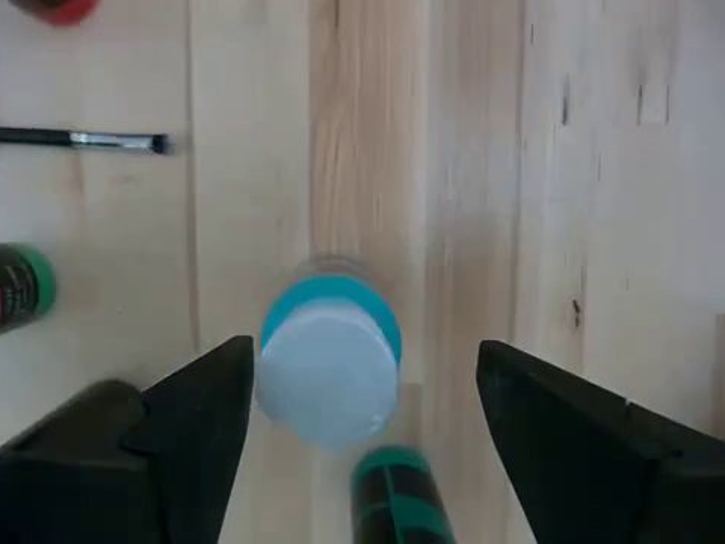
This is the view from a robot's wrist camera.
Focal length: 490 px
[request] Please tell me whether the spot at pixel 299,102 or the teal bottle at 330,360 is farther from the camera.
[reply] the spot at pixel 299,102
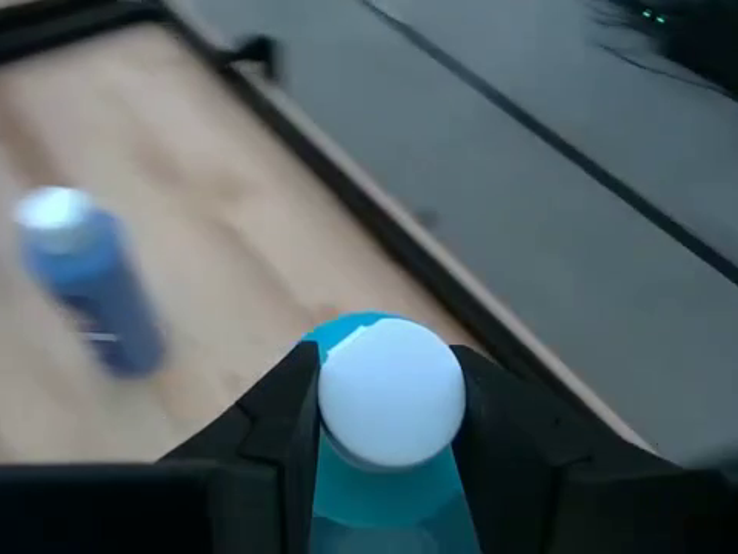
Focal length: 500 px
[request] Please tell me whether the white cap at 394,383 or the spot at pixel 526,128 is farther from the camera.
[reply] the spot at pixel 526,128
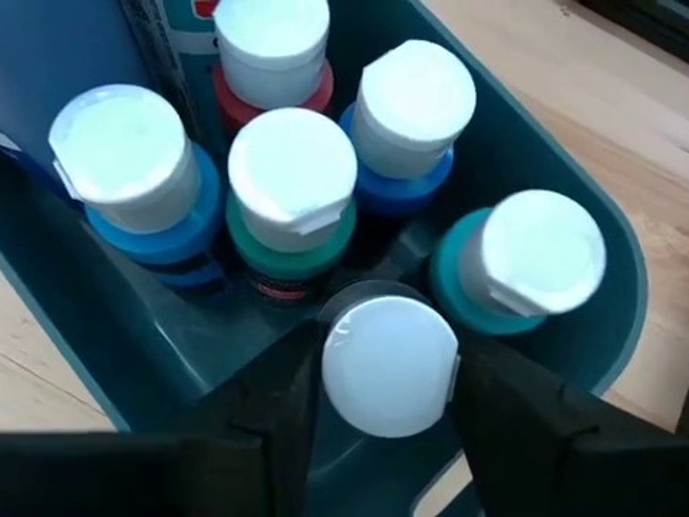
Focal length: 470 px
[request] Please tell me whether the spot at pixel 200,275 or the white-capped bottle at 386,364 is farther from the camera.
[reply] the spot at pixel 200,275
